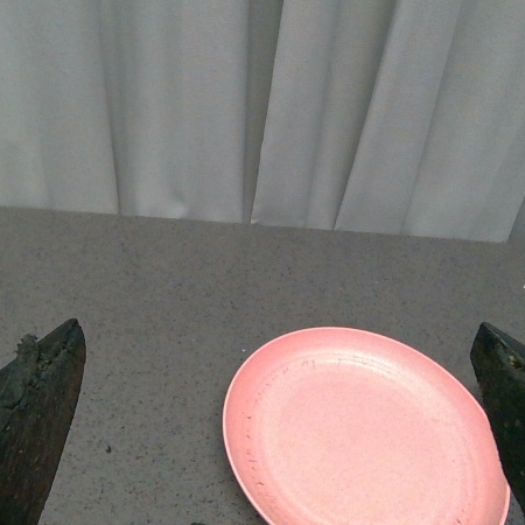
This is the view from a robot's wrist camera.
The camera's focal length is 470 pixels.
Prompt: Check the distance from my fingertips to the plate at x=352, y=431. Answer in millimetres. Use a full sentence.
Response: From the end effector fingertips to the plate at x=352, y=431 it is 343 mm.

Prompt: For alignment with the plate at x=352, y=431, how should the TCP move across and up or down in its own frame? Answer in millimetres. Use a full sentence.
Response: Aligning the claw with the plate at x=352, y=431 in the tool frame takes 95 mm right and 268 mm down.

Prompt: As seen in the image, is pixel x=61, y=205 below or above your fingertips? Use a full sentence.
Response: Pixel x=61, y=205 appears above the fingertips in the image.

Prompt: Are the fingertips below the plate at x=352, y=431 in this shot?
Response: No.

